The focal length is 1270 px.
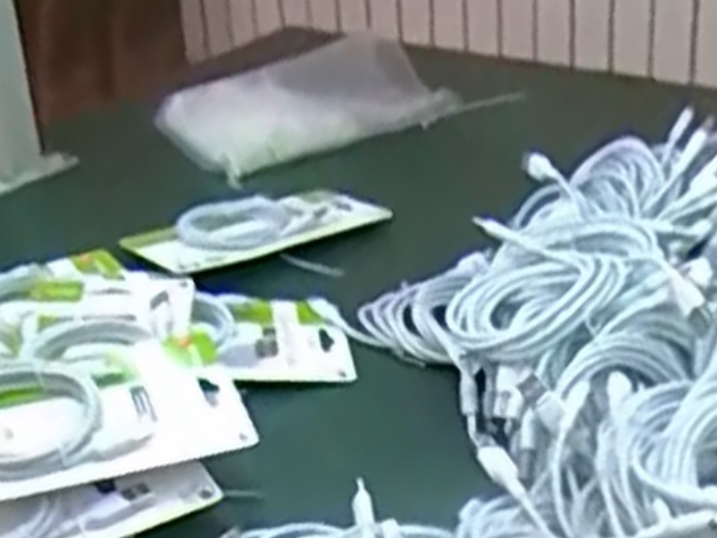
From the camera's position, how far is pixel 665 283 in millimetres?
634

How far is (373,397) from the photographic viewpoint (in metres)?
0.732

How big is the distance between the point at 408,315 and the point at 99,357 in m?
0.191

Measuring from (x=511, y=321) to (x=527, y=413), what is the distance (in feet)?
0.180

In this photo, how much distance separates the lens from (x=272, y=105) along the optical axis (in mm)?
998

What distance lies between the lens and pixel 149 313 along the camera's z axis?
0.741 metres

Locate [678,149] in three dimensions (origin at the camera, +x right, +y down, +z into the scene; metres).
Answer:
(0.191, -0.071, 0.757)

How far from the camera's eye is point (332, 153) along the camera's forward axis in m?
0.996

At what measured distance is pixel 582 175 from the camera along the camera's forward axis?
2.586 ft

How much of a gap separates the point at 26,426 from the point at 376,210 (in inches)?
13.44

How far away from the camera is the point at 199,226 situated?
887mm

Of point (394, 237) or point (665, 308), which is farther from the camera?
point (394, 237)

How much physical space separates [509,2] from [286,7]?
309 millimetres

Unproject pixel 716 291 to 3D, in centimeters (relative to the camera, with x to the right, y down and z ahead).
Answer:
(18.9, 1.2, 66.8)

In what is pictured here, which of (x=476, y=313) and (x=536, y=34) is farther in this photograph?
(x=536, y=34)

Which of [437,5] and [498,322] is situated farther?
[437,5]

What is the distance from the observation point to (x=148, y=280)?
79.8 centimetres

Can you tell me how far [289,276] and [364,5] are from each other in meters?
0.850

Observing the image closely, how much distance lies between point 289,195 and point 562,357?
0.373m

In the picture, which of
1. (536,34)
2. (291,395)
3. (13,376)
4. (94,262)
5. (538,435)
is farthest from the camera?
(536,34)

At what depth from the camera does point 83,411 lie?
2.111 feet

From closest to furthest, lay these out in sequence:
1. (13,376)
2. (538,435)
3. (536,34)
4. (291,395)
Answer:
(538,435) < (13,376) < (291,395) < (536,34)

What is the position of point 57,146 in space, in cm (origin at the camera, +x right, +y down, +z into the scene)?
(-25.7, -10.4, 108.5)
